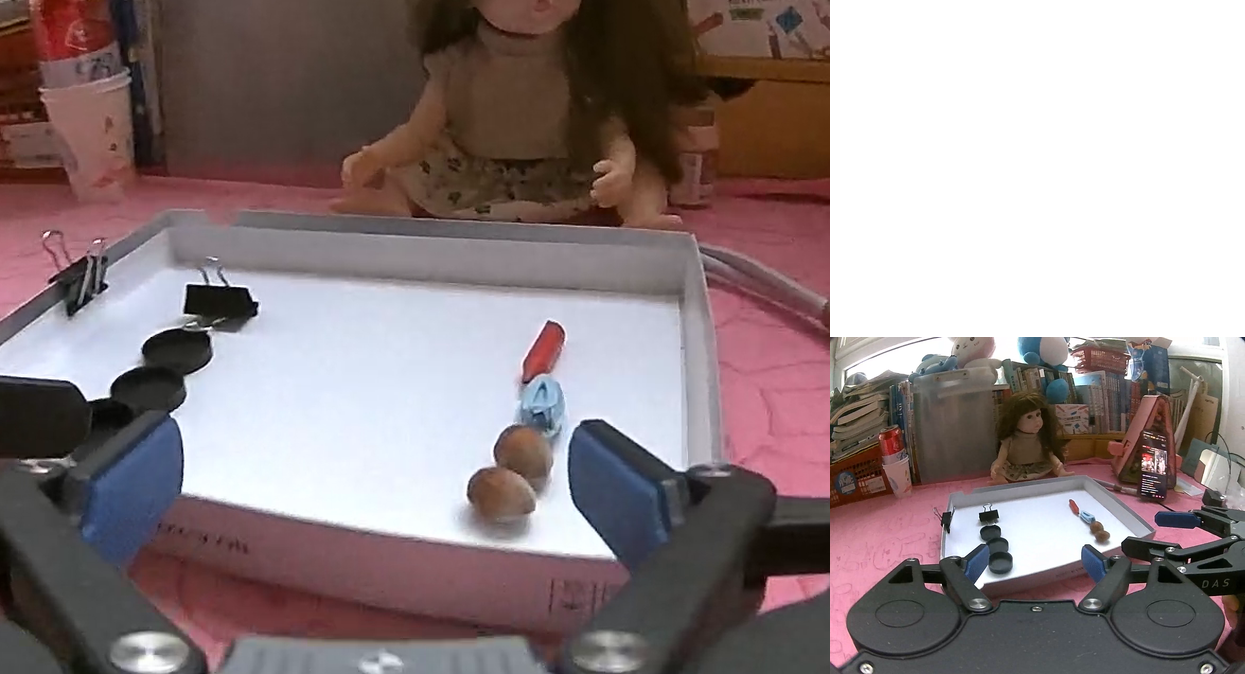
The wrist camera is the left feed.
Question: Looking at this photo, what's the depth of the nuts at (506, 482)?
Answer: around 25.9 cm

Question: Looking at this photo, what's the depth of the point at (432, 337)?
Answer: around 37.4 cm

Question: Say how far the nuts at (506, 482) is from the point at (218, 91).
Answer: around 46.8 cm

